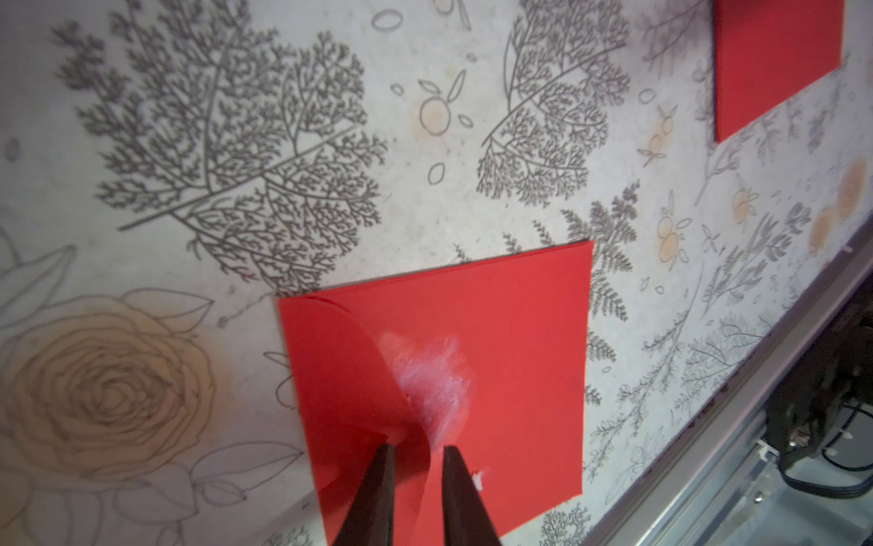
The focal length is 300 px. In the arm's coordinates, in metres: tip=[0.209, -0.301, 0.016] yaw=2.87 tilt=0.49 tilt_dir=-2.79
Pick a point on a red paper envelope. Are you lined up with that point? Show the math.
Red paper envelope: pixel (434, 359)
Where the gripper would land: (420, 445)
Gap right in the image ≈ 0.005 m
Gap up in the image ≈ 0.027 m
Image right, in the arm's axes = (cos(yaw), sin(yaw)) = (cos(2.87), sin(2.87)) = (-0.963, 0.268)
Image up, in the arm's axes = (-sin(yaw), cos(yaw)) = (-0.268, -0.963)
Move = gap right × image right + gap up × image up = 0.005 × (-0.963, 0.268) + 0.027 × (-0.268, -0.963) = (-0.012, -0.025) m
Target = tip + move = (0.209, -0.301) + (-0.012, -0.025) = (0.197, -0.326) m
Length of the move = √((-0.012)² + (-0.025)²) = 0.028 m
Lined up (within 0.02 m)? 0.028 ≥ 0.02, so no
